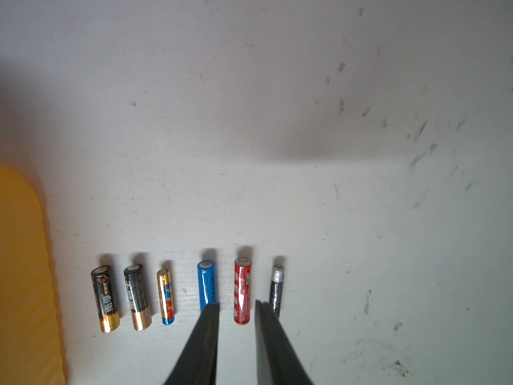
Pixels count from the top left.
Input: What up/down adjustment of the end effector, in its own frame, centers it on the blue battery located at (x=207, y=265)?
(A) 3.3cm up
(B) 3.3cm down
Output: (B)
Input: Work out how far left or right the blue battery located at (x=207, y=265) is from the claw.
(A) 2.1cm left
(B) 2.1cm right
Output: (A)
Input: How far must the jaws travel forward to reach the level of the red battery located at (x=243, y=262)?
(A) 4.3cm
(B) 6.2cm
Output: (B)
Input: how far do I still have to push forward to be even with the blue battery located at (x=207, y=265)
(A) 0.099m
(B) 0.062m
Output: (B)
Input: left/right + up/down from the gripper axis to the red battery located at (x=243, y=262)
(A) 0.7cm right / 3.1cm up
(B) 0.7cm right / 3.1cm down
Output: (B)
